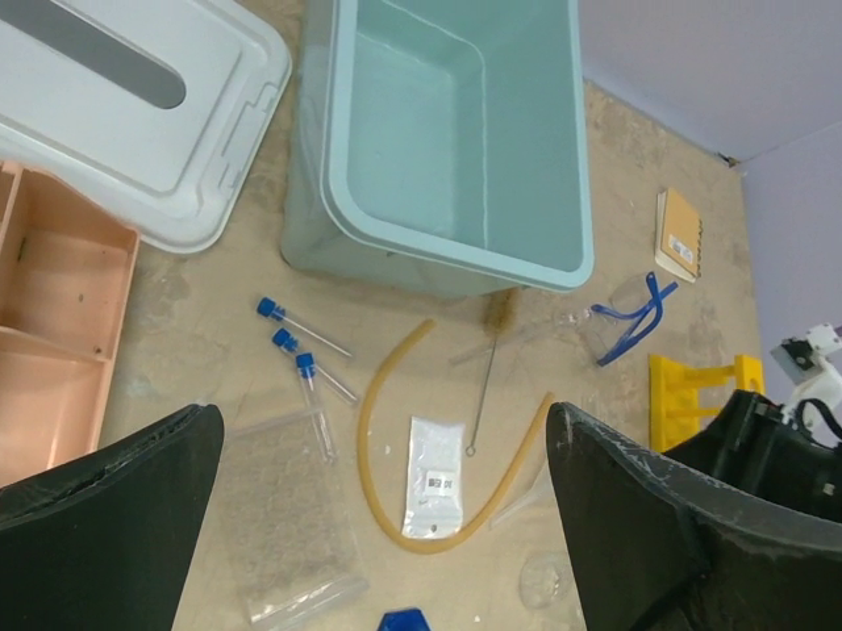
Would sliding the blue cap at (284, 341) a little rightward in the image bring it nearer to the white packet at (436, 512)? Yes.
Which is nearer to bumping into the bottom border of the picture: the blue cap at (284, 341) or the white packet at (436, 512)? The white packet.
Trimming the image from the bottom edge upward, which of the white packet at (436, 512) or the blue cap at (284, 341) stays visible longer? The blue cap.
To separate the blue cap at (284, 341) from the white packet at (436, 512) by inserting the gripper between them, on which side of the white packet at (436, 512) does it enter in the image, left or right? Left.
